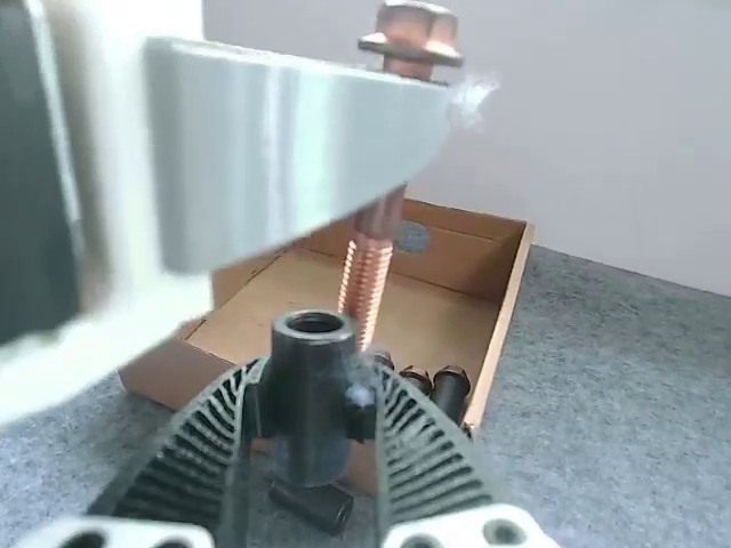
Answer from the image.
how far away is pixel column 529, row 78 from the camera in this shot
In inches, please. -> 15.4 inches
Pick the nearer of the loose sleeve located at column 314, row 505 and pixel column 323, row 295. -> the loose sleeve located at column 314, row 505
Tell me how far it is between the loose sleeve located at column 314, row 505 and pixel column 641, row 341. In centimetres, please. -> 24.6 centimetres
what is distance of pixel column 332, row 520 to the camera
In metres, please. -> 0.224 metres
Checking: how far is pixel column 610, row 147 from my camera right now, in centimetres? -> 39.0 centimetres
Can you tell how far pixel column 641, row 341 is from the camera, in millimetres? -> 349 millimetres
